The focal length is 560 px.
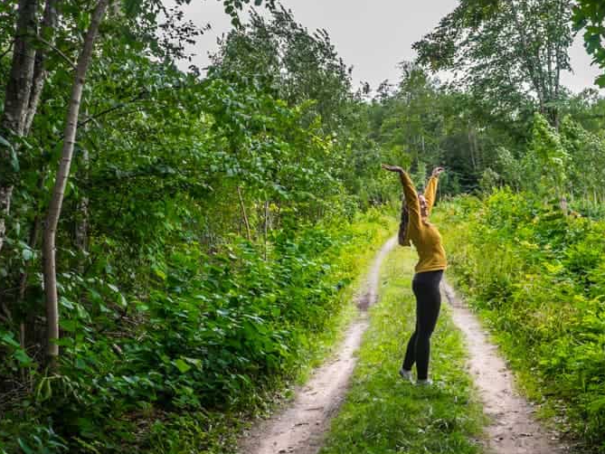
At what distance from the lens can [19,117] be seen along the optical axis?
4978 mm

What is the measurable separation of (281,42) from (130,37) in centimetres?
1292

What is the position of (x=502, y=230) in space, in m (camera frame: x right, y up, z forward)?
(5.71, -0.09, 15.21)

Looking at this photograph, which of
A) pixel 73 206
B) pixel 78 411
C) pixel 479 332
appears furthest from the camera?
pixel 479 332

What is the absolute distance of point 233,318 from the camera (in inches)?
283

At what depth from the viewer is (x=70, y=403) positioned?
199 inches

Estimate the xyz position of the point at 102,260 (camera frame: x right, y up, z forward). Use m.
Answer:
(-1.83, -0.33, 5.58)

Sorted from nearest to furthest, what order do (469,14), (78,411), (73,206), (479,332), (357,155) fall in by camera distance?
(469,14) < (78,411) < (73,206) < (479,332) < (357,155)

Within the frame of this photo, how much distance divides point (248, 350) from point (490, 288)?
20.8ft

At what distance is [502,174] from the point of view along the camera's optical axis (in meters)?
35.2

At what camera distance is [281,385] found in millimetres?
7437

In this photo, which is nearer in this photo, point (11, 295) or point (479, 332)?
point (11, 295)

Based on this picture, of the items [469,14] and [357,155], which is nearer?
[469,14]

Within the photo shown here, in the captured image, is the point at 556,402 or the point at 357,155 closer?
the point at 556,402

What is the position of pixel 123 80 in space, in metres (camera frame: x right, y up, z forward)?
(-1.90, 1.58, 6.49)

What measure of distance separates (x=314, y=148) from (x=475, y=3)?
10.5 meters

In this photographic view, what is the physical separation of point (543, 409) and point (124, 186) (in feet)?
16.8

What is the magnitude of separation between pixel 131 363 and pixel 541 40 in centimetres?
1919

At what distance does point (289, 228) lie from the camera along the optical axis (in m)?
15.6

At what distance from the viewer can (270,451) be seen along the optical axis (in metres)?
5.64

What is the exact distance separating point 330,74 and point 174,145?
44.3 feet

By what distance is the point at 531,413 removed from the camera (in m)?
5.80

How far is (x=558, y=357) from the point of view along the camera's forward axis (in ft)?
21.0
